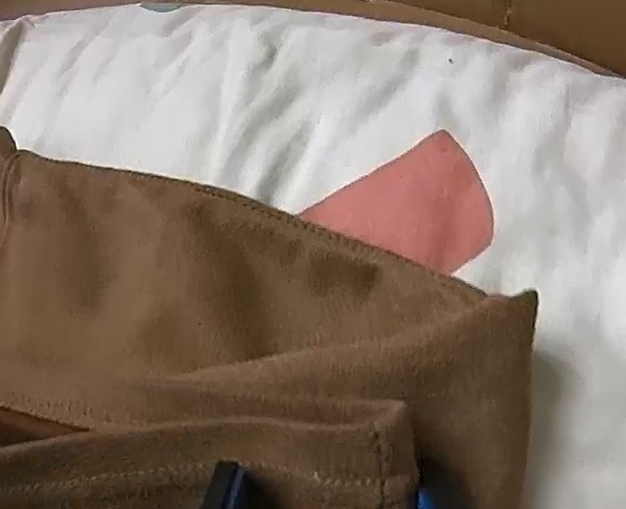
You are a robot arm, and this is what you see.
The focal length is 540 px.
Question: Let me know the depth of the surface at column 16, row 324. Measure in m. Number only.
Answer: 0.165

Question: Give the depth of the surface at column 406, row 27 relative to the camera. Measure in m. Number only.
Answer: 0.212

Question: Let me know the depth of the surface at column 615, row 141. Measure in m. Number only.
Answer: 0.157

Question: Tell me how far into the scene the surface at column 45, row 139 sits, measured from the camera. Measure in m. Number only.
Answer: 0.226

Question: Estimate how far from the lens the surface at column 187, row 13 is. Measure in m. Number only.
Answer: 0.254

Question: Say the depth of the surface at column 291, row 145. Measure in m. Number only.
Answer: 0.188

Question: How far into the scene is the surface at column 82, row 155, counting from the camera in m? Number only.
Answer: 0.213

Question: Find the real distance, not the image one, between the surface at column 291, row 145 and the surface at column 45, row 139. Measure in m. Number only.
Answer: 0.124

